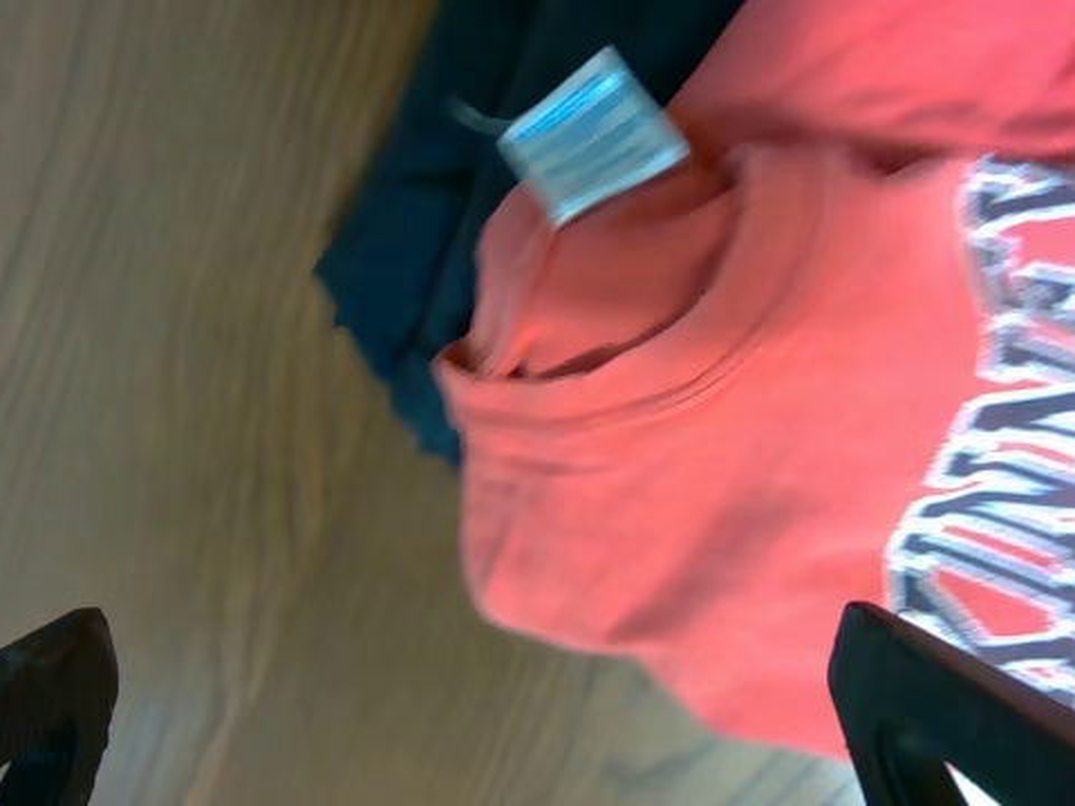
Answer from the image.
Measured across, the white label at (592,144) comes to 0.035m.
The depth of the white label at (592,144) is 0.174m.
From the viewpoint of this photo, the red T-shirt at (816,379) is 0.176m away.
